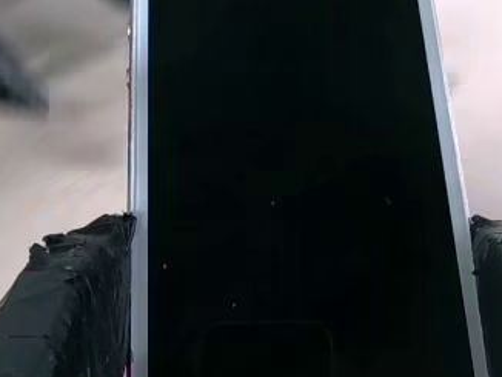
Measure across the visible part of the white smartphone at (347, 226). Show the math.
True span ~ 5.4 cm
Edges: (136, 226), (467, 226)
Apparent span = 467 - 136 = 331 px
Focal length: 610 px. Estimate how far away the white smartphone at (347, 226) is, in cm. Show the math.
Depth = focal length * true span / apparent span = 610 * 5.4 / 331 = 10.0 cm
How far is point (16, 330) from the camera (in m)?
0.064
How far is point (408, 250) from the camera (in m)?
0.098
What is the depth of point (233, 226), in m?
0.100
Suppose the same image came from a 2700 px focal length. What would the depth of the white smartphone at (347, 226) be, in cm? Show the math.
Depth = focal length * true span / apparent span = 2700 * 5.4 / 331 = 44.0 cm
